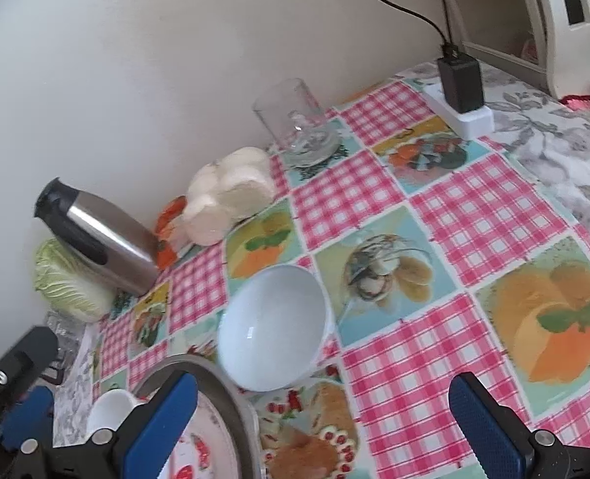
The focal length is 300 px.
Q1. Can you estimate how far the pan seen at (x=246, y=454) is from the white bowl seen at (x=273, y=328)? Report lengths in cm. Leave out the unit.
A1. 12.1

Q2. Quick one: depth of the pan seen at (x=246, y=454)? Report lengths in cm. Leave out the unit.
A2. 18.2

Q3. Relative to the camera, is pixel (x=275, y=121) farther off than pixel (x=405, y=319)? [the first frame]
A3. Yes.

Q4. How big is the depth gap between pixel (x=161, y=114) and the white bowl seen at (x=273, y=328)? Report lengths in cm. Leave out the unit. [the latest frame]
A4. 23.4

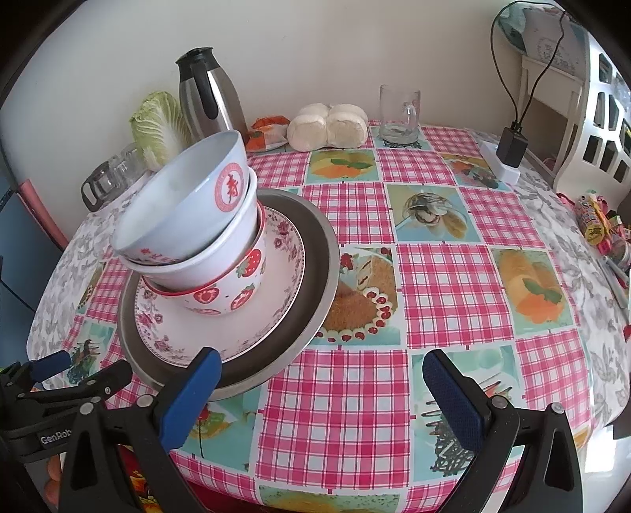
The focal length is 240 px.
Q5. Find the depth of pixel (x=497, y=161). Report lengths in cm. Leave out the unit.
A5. 32.1

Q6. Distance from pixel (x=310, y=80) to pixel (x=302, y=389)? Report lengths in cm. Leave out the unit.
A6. 64.3

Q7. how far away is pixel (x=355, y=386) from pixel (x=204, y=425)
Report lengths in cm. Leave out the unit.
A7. 14.2

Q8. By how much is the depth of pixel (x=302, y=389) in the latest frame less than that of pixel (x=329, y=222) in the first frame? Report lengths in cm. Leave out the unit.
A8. 15.5

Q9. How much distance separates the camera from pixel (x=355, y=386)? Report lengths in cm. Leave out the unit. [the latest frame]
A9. 19.0

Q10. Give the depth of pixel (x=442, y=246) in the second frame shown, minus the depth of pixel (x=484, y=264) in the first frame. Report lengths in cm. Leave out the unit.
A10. 3.7

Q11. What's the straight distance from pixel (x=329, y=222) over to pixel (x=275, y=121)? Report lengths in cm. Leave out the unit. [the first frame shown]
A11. 16.1

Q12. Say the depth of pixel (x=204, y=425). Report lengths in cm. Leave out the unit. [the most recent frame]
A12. 17.3

